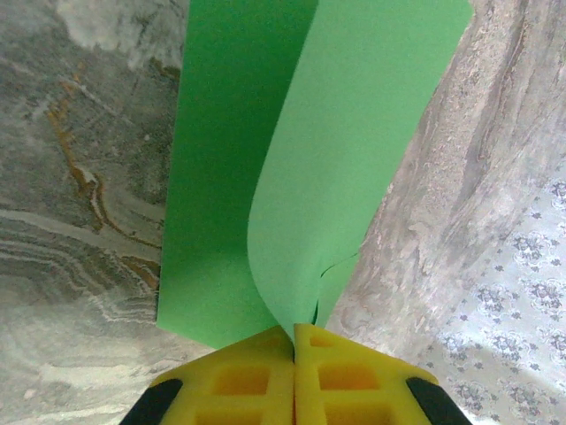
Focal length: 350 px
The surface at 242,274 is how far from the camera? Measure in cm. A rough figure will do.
Somewhere near 9 cm.
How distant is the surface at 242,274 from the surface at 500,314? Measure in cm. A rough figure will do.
They're about 68 cm apart.
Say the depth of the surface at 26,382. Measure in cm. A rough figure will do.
I'd say 8 cm.
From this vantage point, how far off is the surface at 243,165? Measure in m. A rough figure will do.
0.08 m from the camera.
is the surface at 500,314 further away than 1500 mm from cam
no
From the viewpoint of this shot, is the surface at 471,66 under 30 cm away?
yes
